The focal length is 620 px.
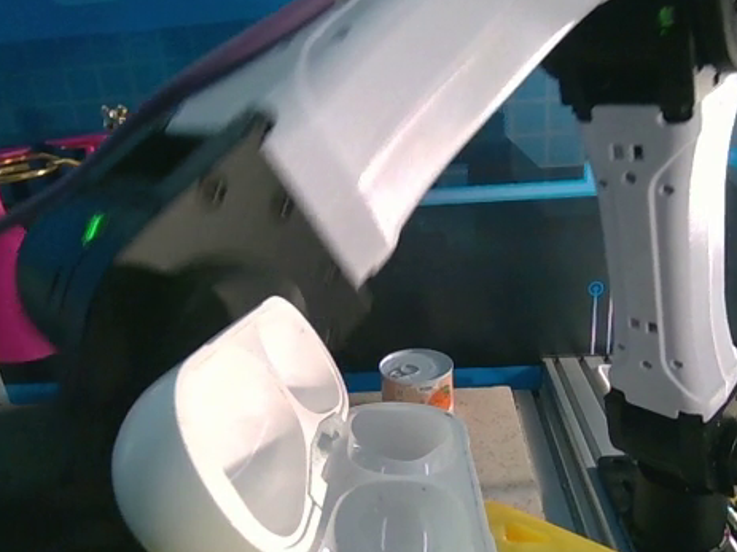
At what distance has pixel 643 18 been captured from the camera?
0.258 meters

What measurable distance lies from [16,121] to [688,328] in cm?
71.2

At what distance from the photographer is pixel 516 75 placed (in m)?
0.202

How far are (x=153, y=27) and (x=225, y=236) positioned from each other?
2.026 feet

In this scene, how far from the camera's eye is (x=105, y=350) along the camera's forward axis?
4.90 inches

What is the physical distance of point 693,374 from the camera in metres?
0.351

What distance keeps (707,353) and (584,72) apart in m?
0.178

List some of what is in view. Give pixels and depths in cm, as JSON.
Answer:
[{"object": "can", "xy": [416, 379], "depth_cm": 60.6}, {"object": "case lid", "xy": [230, 444], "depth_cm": 5.8}, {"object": "charging case", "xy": [397, 546], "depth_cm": 6.1}]

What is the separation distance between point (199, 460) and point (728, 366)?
0.393 m

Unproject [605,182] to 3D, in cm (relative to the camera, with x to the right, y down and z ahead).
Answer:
(12.3, -4.8, 32.2)

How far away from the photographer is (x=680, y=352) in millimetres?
346

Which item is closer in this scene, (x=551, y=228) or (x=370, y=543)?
(x=370, y=543)

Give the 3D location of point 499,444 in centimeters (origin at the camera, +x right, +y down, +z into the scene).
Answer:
(12.7, 16.4, 59.0)

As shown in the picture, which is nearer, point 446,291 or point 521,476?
point 521,476

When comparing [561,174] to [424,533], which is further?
[561,174]

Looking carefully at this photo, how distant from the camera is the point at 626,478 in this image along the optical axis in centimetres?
51.4

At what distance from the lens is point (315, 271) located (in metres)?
0.154

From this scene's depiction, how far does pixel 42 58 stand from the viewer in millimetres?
686
